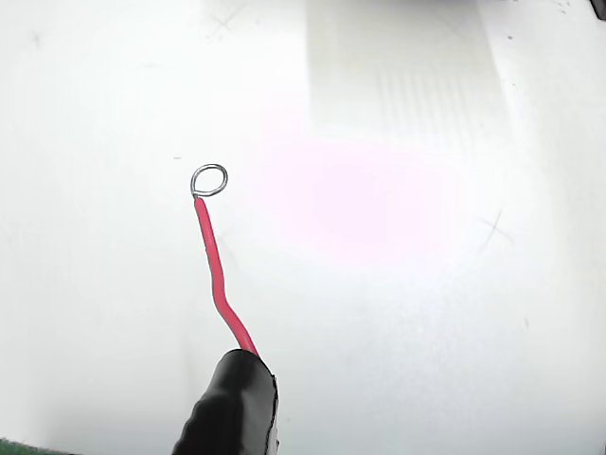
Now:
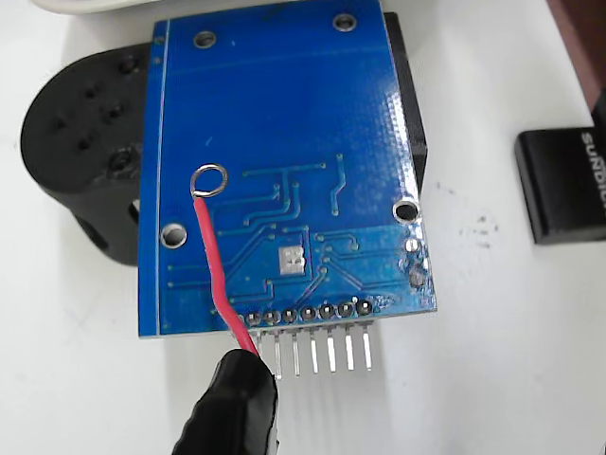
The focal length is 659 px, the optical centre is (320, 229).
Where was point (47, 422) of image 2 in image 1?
[177, 103]
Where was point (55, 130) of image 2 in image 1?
out of view
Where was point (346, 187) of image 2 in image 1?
out of view
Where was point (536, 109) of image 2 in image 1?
out of view
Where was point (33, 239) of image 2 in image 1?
out of view
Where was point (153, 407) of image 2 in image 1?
[287, 89]
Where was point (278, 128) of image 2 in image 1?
out of view
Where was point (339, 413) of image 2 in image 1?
[447, 103]
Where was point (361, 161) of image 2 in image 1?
out of view
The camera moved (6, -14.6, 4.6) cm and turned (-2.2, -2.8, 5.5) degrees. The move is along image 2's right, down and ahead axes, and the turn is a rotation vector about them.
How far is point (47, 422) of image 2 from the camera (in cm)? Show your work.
In image 1: (177, 103)
Lens distortion: too large to triangulate
Estimated depth ≈ 24.6 cm
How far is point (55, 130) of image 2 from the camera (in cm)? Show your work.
In image 1: out of view, so can't triangulate
Estimated depth ≈ 22.7 cm
